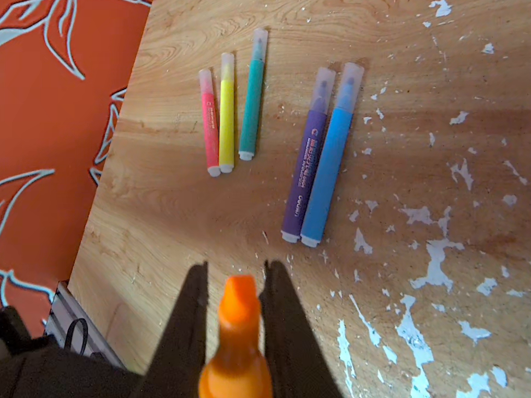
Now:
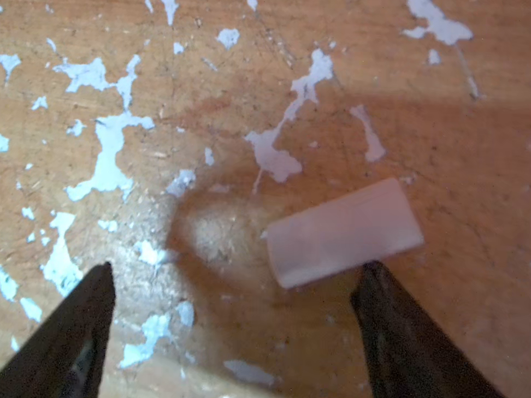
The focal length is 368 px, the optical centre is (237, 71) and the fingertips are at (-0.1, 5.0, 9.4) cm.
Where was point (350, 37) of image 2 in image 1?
out of view
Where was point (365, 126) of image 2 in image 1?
out of view
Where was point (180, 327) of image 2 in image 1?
[496, 386]
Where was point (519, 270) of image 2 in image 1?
out of view
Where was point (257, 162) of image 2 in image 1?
out of view
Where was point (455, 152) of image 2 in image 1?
out of view
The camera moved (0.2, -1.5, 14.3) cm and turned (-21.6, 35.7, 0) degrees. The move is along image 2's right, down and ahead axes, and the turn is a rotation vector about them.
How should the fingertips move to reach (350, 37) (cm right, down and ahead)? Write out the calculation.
In image 1: out of view, so can't triangulate
Depth ≈ 10.2 cm
Right of the camera = (x - centre x) * depth / focal length = (350 - 237) * 10.2 / 368 = 3.1 cm
Down from the camera = (y - centre y) * depth / focal length = (37 - 71) * 10.2 / 368 = -0.9 cm
Offset = (right, down, depth) - fingertips = (3.1, -0.9, 10.2) - (-0.1, 5.0, 9.4) = (3.2, -5.9, 0.8) cm
Is that point where the fingertips would close? no
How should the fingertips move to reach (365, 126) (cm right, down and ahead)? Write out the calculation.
In image 1: out of view, so can't triangulate
Depth ≈ 10.0 cm
Right of the camera = (x - centre x) * depth / focal length = (365 - 237) * 10.0 / 368 = 3.5 cm
Down from the camera = (y - centre y) * depth / focal length = (126 - 71) * 10.0 / 368 = 1.5 cm
Offset = (right, down, depth) - fingertips = (3.5, 1.5, 10.0) - (-0.1, 5.0, 9.4) = (3.6, -3.5, 0.6) cm
Is that point where the fingertips would close? no
